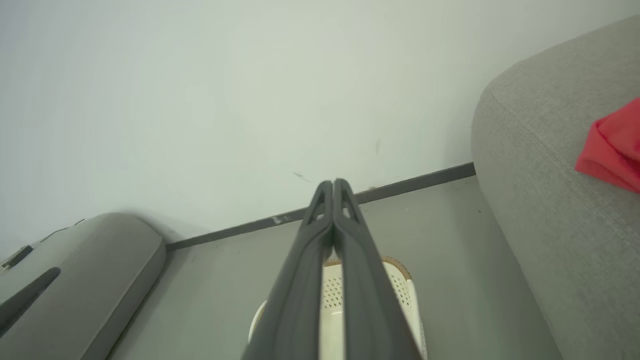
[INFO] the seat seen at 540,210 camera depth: 24.6cm
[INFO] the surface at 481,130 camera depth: 38.4cm
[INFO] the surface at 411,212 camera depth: 67.6cm
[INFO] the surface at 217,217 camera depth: 97.0cm
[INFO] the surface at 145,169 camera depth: 85.2cm
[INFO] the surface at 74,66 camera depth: 61.4cm
